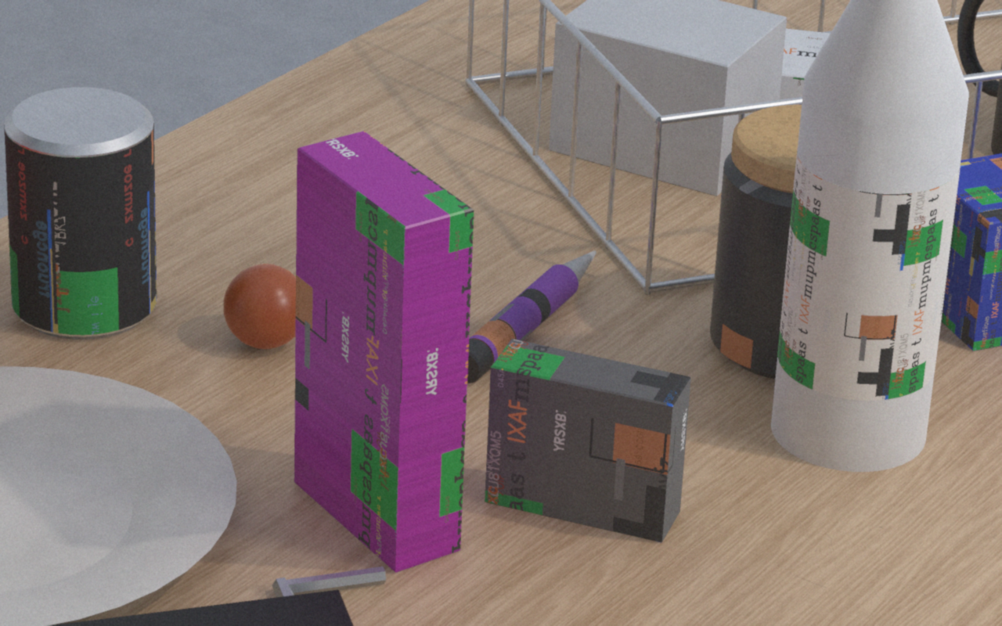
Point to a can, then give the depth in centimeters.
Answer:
(81, 212), 154.3 centimeters

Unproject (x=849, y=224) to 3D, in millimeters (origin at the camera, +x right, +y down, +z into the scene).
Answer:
(161, -41, 1440)

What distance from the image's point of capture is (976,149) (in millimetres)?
1817

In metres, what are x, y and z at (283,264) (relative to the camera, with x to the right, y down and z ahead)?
(-0.115, -0.026, 1.661)

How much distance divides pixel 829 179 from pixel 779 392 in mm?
128

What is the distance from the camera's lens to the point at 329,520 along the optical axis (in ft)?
4.745

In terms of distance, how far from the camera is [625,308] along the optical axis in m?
1.634

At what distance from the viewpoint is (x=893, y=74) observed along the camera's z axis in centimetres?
140.9

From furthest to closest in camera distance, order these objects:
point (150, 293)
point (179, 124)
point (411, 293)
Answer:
point (179, 124) → point (150, 293) → point (411, 293)

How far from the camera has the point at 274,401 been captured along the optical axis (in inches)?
60.53

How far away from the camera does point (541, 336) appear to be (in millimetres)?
1604

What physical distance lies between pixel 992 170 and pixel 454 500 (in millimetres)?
383

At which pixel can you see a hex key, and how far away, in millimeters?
(329, 581), 1393 millimeters

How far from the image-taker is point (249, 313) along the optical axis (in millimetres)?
1557

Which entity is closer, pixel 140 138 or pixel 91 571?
pixel 91 571

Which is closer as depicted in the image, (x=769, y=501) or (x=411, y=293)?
(x=411, y=293)

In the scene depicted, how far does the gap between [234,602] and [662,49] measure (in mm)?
484

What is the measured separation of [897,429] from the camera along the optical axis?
4.907 ft

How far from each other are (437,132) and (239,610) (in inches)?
20.63
